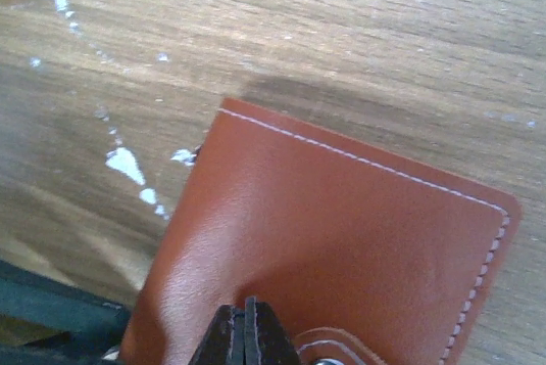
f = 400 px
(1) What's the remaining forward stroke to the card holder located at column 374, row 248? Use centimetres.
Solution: 0.6cm.
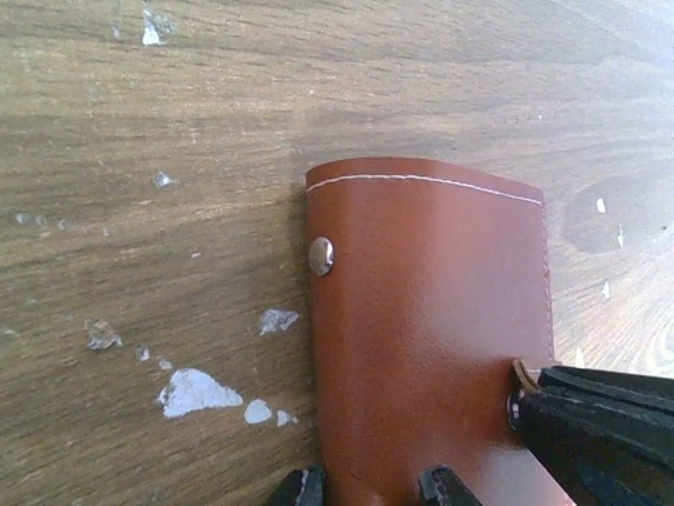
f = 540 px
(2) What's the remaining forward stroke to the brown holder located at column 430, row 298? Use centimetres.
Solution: 2.2cm.
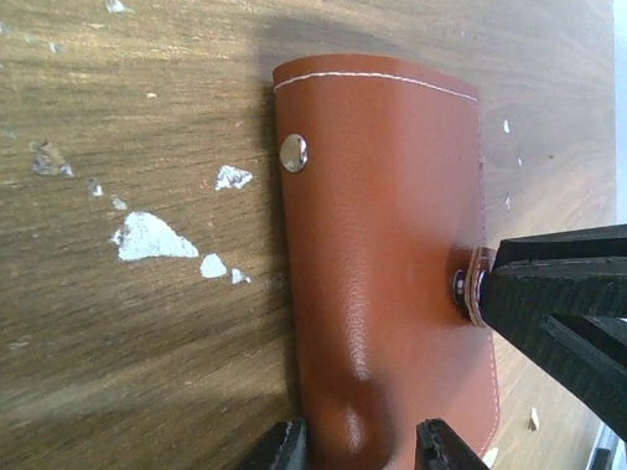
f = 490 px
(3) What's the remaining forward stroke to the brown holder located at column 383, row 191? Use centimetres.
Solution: 1.8cm.
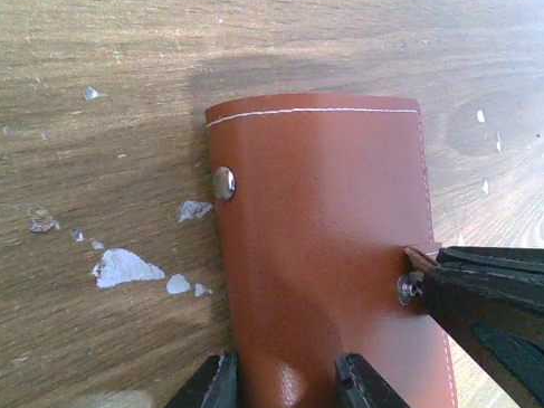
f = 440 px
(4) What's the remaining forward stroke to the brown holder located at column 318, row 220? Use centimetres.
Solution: 1.7cm.
